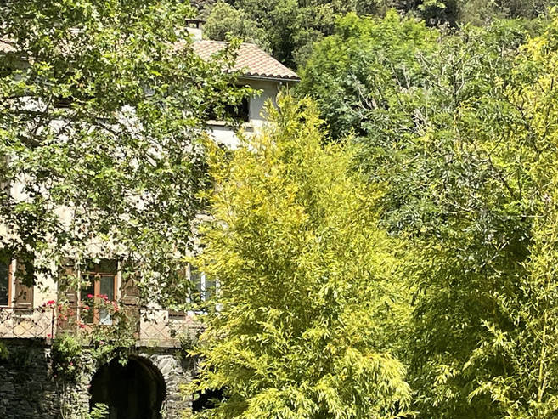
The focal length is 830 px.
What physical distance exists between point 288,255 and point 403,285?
2.87 metres

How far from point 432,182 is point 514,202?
2.82 meters

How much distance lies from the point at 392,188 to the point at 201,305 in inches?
283

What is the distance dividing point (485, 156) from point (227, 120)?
4.18m

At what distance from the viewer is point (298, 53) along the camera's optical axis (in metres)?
42.3

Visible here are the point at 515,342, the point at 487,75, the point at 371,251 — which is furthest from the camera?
the point at 487,75

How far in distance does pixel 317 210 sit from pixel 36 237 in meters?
4.59

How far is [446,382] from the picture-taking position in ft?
34.1

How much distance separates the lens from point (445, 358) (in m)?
10.4

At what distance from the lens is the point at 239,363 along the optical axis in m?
10.8

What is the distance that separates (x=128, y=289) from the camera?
24.2 meters

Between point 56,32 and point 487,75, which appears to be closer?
point 56,32

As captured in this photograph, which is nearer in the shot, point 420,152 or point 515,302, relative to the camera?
point 515,302

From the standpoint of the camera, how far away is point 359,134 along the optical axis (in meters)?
31.7

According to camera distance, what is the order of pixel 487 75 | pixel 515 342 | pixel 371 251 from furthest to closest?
pixel 487 75
pixel 371 251
pixel 515 342

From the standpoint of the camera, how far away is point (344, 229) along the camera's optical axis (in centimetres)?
1123

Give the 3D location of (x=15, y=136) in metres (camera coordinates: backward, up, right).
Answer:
(-10.56, 0.93, -3.36)

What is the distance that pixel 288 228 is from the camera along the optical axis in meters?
10.8

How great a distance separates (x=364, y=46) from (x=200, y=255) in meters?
22.7

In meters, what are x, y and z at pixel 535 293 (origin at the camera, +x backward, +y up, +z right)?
(-9.61, -0.96, 2.92)

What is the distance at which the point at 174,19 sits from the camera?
12.7 meters

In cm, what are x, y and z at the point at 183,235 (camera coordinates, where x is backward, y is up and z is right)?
(-1225, -39, -140)

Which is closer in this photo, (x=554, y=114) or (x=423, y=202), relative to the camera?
(x=554, y=114)
